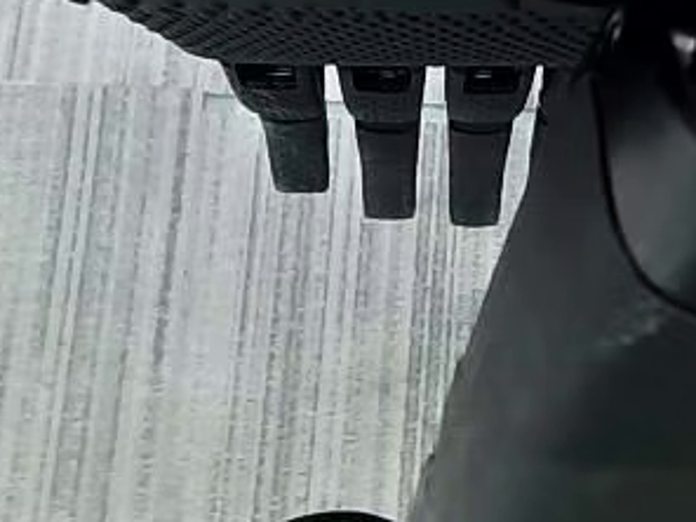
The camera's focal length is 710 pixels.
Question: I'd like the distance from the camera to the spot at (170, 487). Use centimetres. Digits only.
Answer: 62.5

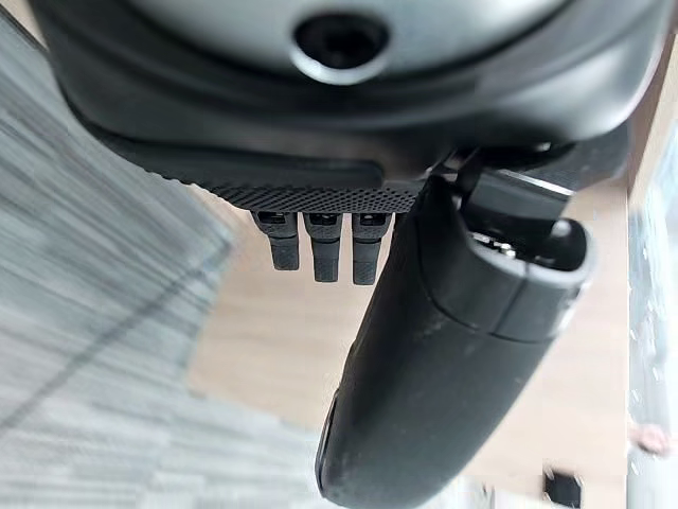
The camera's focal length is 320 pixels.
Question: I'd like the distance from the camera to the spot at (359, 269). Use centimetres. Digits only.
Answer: 17.3

